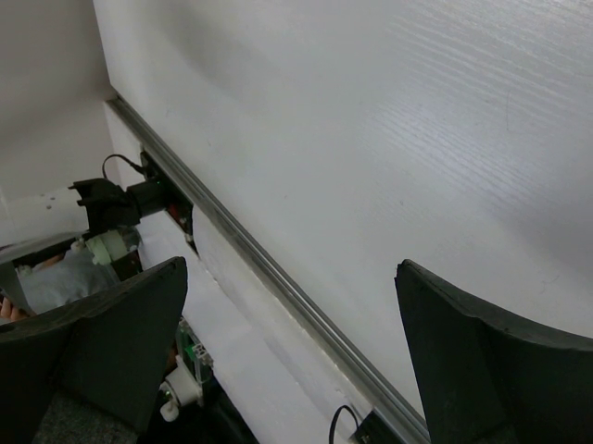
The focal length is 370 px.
Relative to the gripper, how far over to the left or right is the metal rail located at (279, 278)?
[A] right by 2.9 cm
[B] left by 2.9 cm
Answer: B
fingertips to the metal rail located at (279, 278), forward component along the approach axis only?
[A] 16.7 cm
[B] 8.3 cm
Answer: A
